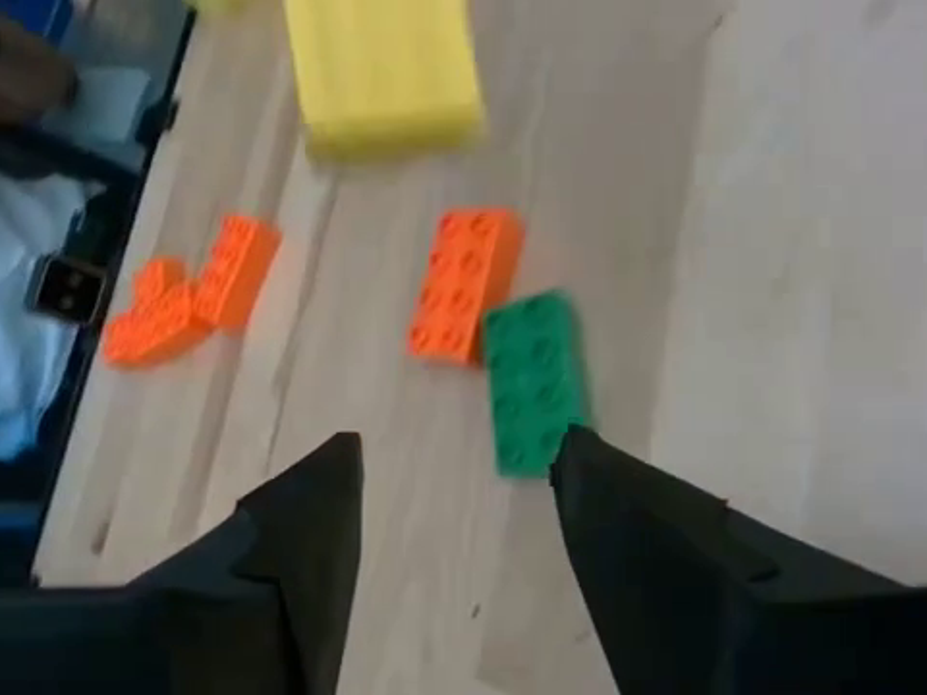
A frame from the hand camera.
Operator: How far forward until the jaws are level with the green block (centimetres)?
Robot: 11.2 centimetres
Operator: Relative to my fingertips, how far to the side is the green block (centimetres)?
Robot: 3.7 centimetres right
